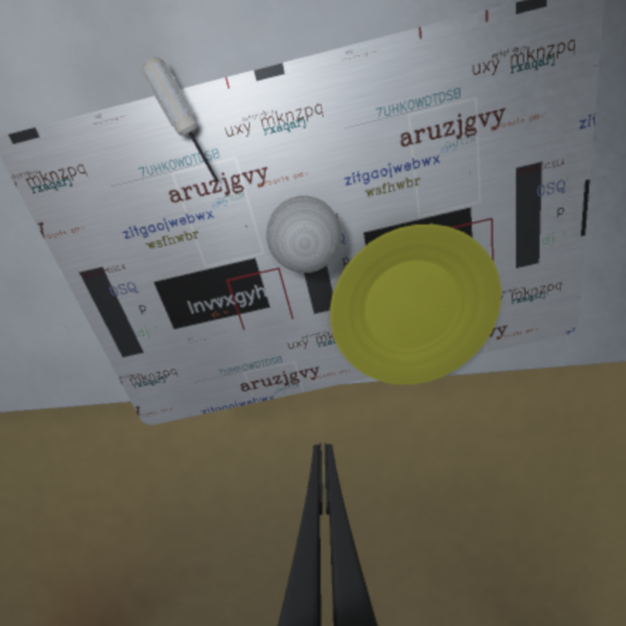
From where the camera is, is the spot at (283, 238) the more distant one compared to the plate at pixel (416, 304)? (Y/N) N
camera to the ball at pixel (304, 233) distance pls around 30.8 cm
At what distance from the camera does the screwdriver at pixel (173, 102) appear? around 31.1 cm
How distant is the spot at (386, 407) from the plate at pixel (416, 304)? around 90.7 cm
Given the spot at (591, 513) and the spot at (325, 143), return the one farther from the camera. the spot at (591, 513)
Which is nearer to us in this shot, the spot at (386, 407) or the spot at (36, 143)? the spot at (36, 143)
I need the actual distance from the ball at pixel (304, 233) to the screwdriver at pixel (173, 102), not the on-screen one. around 14.8 cm
